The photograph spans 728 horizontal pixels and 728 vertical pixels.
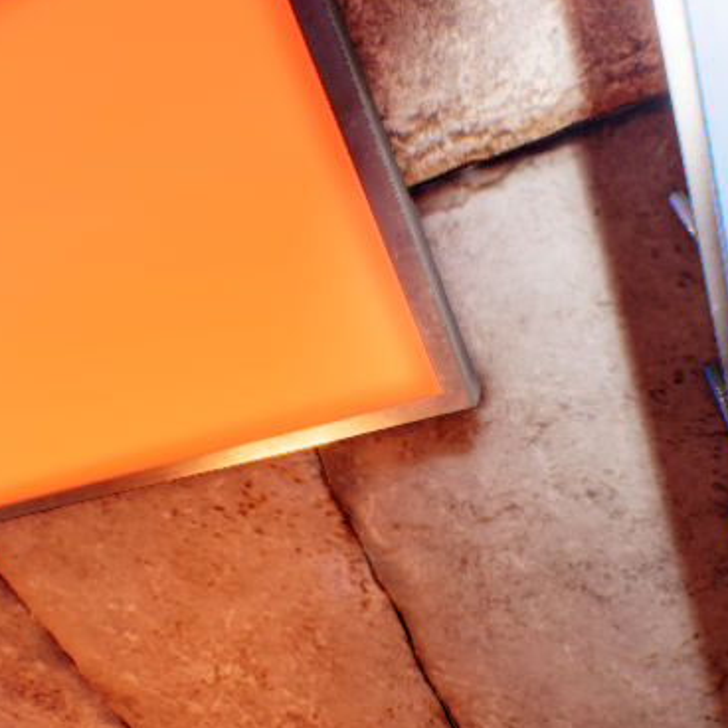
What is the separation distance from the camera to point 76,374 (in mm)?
2459

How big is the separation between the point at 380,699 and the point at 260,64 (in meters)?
2.73

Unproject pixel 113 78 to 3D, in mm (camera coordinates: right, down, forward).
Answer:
(-689, -791, 1952)

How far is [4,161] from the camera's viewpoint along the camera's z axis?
85.3 inches

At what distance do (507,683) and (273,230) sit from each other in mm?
2196

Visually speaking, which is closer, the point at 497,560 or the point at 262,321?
the point at 262,321

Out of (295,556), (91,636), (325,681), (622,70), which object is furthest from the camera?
(91,636)

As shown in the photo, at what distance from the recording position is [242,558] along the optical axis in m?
2.87

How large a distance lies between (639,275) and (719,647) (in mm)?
1616

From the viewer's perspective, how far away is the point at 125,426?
98.4 inches

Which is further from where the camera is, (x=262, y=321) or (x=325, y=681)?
(x=325, y=681)

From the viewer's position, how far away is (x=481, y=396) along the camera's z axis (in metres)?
2.17

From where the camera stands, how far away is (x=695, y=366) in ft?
6.34

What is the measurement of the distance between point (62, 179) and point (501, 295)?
141 centimetres

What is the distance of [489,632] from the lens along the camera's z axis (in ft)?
8.61

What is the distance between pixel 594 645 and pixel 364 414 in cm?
144

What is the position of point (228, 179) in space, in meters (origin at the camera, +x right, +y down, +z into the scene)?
(-0.39, -0.53, 1.97)

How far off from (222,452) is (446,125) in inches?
54.6

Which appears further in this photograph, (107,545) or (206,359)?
(107,545)

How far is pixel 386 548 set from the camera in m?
2.59

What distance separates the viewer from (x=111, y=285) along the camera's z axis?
225 cm

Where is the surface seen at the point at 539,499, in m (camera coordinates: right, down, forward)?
(0.66, 0.51, 2.28)

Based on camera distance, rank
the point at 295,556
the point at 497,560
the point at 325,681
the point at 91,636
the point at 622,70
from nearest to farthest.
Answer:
the point at 622,70
the point at 497,560
the point at 295,556
the point at 325,681
the point at 91,636
